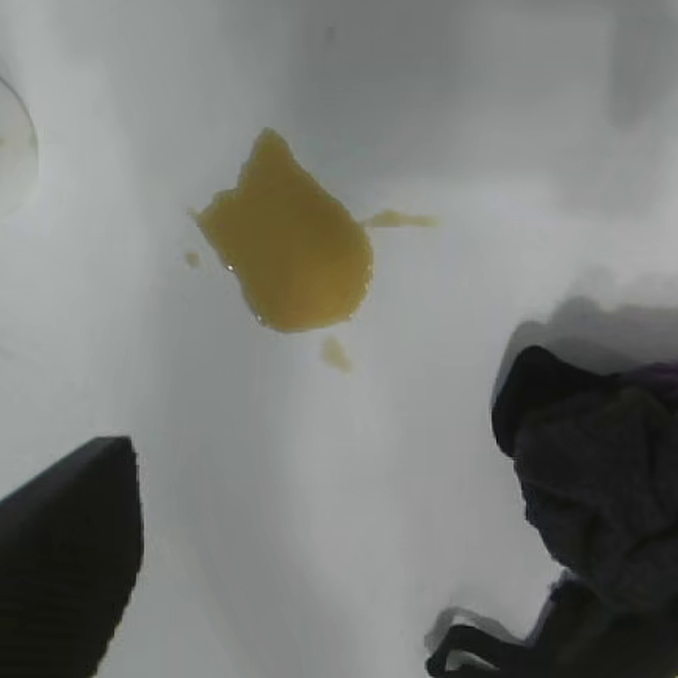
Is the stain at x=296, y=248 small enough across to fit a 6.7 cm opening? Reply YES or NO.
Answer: YES
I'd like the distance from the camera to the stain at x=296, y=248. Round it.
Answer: It's roughly 24 cm from the lens.
